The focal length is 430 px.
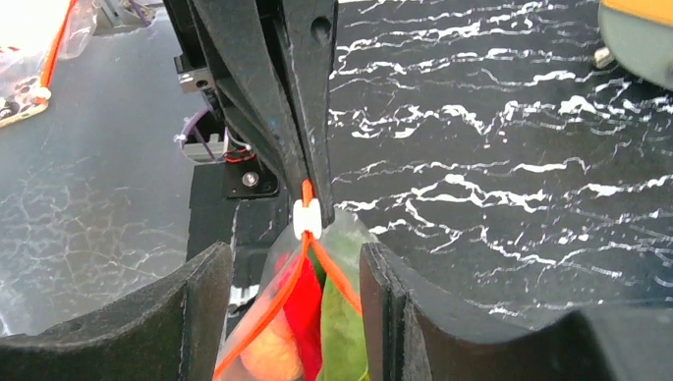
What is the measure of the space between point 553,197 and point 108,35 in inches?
28.20

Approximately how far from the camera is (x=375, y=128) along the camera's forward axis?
556mm

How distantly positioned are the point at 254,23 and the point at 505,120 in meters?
0.465

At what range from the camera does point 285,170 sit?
17.3cm

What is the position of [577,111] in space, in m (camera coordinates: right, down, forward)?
(0.300, -0.098, 0.545)

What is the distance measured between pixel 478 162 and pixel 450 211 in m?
0.077

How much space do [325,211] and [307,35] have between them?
70 mm

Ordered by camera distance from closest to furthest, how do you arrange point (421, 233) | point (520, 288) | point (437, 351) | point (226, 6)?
point (437, 351), point (226, 6), point (520, 288), point (421, 233)

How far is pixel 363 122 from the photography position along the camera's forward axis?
0.563 m

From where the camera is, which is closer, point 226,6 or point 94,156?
point 226,6

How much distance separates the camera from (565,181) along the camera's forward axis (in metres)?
0.495

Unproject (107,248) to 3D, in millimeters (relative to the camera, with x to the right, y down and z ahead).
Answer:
(-274, 70, 494)

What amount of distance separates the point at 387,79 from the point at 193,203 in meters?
0.312

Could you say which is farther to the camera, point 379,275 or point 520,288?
point 520,288

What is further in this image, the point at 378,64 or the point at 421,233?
the point at 378,64

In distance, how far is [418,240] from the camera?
0.470m

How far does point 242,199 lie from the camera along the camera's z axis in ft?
1.687

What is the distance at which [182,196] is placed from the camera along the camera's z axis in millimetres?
524

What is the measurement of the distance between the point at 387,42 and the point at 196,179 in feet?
1.116

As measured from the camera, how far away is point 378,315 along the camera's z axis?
0.365 ft

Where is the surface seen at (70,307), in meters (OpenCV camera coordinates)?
(-0.300, 0.132, 0.460)

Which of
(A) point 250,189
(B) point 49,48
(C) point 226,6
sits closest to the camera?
(C) point 226,6

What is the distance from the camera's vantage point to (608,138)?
52.0 centimetres
